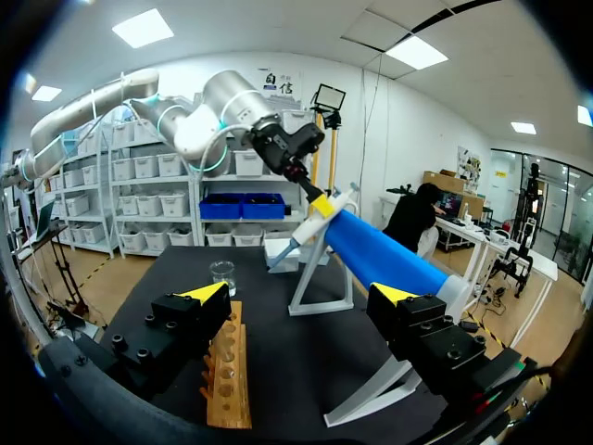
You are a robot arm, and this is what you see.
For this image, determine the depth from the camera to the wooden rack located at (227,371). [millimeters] About 193 mm.
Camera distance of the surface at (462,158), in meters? About 2.951 m.
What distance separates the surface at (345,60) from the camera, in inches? About 79.0 in.
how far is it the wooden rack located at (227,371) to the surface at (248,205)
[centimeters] About 168.2 cm.
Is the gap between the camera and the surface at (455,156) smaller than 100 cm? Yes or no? No.
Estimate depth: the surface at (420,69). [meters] About 1.672 m.
